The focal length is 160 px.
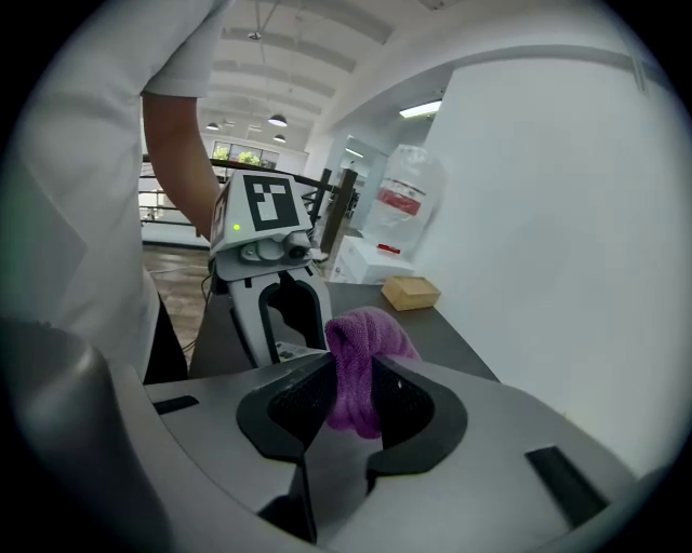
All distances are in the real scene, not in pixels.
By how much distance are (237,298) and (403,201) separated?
609 mm

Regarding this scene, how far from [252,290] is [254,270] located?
0.017 meters

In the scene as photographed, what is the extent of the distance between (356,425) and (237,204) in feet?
0.615

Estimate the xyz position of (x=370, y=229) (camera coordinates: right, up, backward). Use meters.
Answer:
(0.080, 0.191, -0.685)

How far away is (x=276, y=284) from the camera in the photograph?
0.472 ft

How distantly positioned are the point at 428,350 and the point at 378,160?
166.52 inches

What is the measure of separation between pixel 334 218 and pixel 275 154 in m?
3.739

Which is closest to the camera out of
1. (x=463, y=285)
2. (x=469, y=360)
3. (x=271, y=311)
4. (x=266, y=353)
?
(x=266, y=353)

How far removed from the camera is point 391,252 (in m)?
0.685

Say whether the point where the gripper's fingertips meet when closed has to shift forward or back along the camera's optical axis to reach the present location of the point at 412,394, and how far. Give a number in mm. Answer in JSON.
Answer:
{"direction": "back", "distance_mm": 43}

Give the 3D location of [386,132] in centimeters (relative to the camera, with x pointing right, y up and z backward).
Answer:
(79.9, 326.4, -300.0)

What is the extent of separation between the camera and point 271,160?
377.6 cm

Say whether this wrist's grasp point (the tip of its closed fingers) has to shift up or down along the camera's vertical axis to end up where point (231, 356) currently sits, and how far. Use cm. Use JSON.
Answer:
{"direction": "down", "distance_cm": 10.1}

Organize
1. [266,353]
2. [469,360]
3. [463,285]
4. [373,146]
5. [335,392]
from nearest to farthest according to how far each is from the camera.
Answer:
[335,392] → [266,353] → [469,360] → [463,285] → [373,146]

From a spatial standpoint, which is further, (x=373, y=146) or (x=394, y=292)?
(x=373, y=146)

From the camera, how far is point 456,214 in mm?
586

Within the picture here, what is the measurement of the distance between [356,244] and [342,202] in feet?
4.331

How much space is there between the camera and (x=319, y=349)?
0.526ft

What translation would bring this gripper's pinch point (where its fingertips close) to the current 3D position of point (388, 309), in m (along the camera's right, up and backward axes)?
(0.134, -0.071, -0.439)

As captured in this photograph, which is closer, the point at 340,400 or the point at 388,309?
the point at 340,400

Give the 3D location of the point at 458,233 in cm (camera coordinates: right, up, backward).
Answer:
(43.4, 16.2, -58.0)

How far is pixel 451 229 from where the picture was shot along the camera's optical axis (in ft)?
1.995

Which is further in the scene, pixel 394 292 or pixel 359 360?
pixel 394 292

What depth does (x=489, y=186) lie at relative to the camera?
0.462 meters

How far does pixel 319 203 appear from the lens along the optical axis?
2150 millimetres

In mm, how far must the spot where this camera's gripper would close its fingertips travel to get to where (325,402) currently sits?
36

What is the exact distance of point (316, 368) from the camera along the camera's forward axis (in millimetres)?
82
